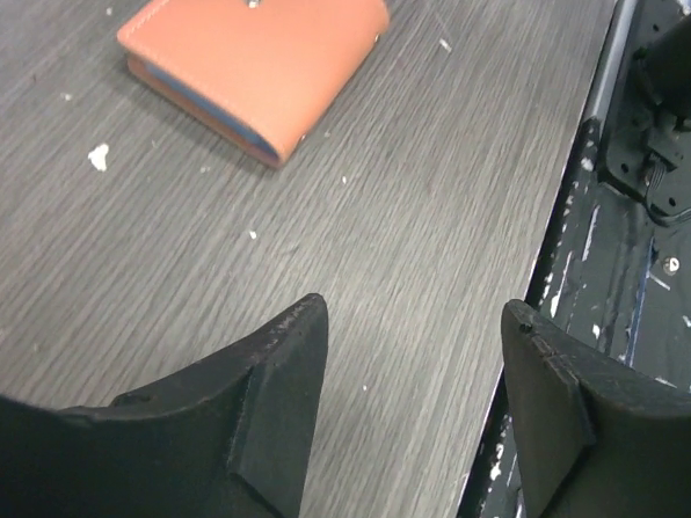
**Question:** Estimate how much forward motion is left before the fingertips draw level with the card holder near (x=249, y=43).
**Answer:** 4.5 in.

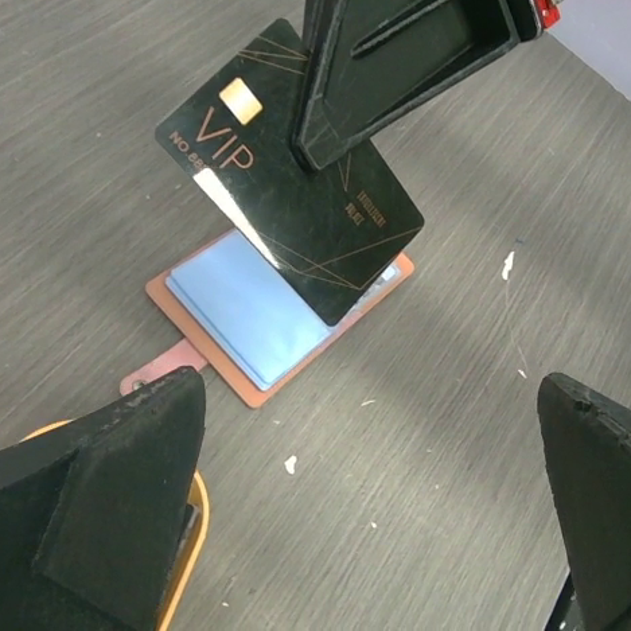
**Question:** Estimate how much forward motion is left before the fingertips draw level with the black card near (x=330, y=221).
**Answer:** 2.5 in.

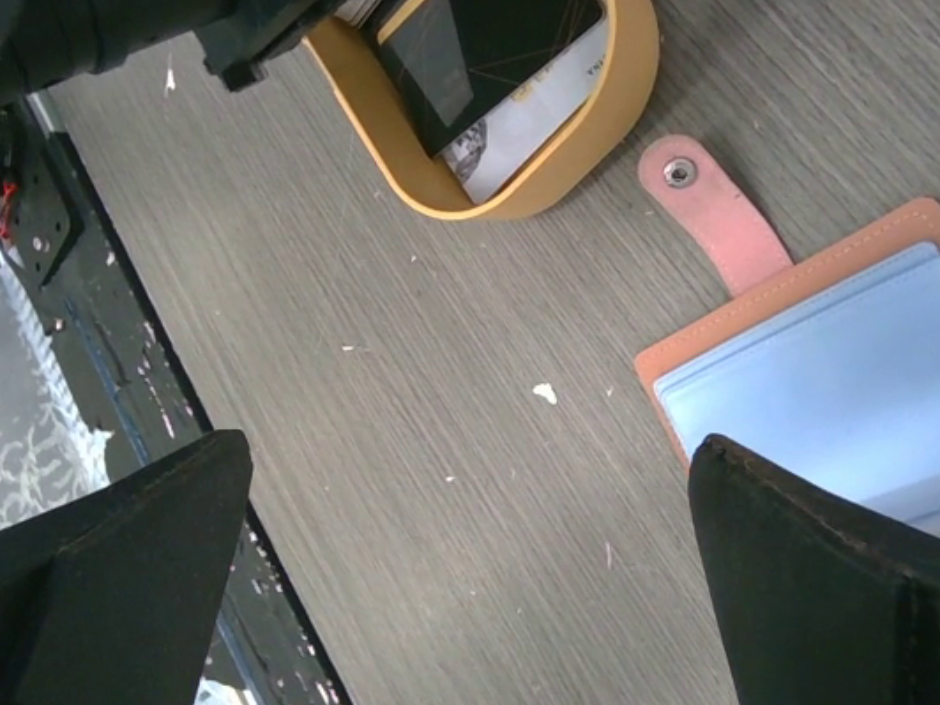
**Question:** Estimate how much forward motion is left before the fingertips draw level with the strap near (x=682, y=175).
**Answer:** 4.4 in.

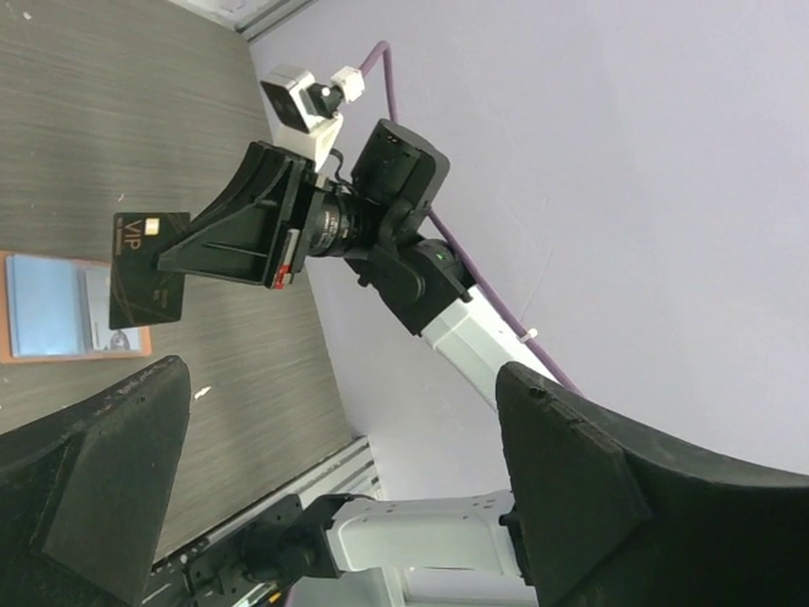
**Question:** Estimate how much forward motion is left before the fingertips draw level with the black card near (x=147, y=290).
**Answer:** 6.8 in.

